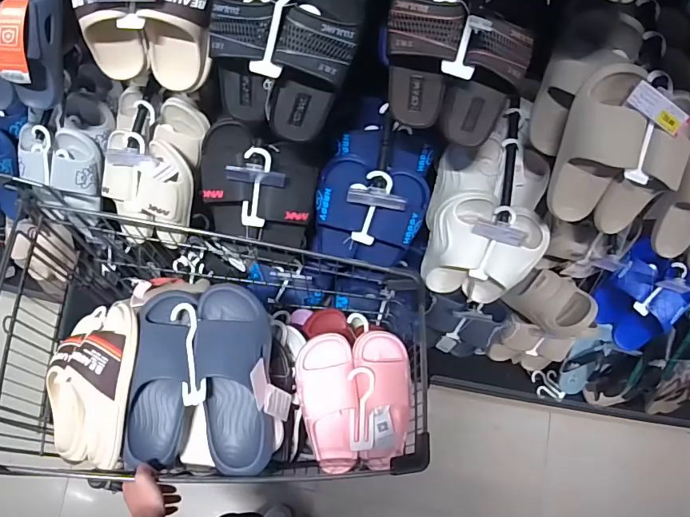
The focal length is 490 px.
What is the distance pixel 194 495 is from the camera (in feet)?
4.088

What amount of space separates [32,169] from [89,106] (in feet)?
0.581

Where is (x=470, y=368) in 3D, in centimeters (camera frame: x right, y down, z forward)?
(43.4, 36.4, 160.5)

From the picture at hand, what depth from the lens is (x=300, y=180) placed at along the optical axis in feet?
2.853

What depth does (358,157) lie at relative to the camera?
2.809ft

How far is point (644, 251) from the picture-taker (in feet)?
3.027

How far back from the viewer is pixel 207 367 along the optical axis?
65.8 centimetres

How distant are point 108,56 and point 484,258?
28.70 inches

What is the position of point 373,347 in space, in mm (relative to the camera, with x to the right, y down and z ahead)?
(51, 154, 844)

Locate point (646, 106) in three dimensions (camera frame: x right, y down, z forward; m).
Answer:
(0.388, -0.201, 0.518)

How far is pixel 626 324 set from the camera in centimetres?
100.2

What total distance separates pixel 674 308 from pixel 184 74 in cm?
105.9

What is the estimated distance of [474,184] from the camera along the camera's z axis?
2.898 feet

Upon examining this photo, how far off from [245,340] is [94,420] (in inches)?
10.66

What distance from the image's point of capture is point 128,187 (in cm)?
83.8

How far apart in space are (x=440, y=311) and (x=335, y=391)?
1.558 feet

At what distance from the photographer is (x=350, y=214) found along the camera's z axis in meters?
0.883

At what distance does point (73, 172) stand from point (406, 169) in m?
0.639
